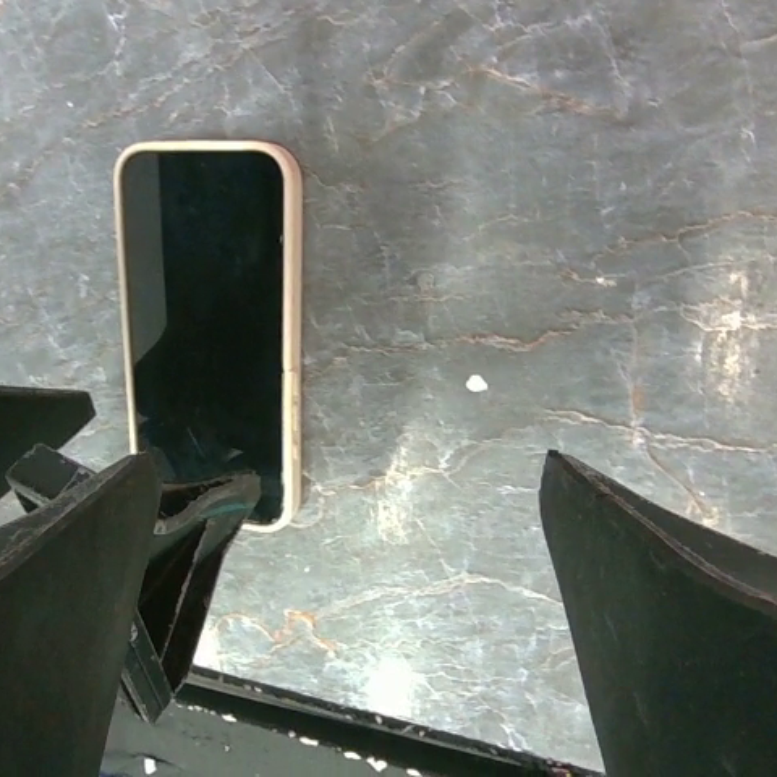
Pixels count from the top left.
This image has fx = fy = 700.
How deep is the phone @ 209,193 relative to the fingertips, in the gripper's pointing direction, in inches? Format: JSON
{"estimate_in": 5.5}

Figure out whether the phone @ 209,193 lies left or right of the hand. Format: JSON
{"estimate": "left"}

